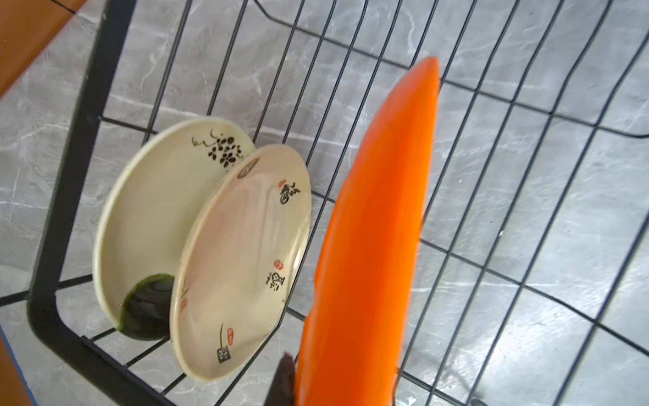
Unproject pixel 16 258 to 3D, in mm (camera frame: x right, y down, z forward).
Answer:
(-382, 64, 363)

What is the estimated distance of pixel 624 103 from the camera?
0.241m

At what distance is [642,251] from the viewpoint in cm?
24.2

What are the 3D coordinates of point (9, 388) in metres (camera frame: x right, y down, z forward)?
(-0.429, 0.236, 0.401)

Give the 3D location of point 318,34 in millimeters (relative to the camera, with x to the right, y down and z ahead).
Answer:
(-7, -146, 282)

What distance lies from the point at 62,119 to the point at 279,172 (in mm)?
304

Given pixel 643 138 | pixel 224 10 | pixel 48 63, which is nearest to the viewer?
pixel 643 138

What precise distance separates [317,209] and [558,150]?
19.8 centimetres

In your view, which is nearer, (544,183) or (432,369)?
(544,183)

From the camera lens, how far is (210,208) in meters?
0.168

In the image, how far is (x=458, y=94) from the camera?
26.1 cm

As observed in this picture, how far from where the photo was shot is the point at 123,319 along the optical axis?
0.581 ft

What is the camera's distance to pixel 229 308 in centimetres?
22.5

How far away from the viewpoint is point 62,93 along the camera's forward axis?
343mm

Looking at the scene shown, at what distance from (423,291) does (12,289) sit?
483 millimetres

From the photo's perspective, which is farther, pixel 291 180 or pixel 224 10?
pixel 224 10

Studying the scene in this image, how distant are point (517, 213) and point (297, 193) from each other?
0.586 feet

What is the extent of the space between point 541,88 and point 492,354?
204 millimetres

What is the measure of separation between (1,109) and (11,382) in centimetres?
34.4

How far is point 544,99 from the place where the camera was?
0.250 metres

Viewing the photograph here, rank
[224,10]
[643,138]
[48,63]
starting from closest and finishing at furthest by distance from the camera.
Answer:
[643,138]
[224,10]
[48,63]

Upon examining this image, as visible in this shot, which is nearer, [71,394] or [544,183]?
[544,183]

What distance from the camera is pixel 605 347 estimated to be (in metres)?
0.249
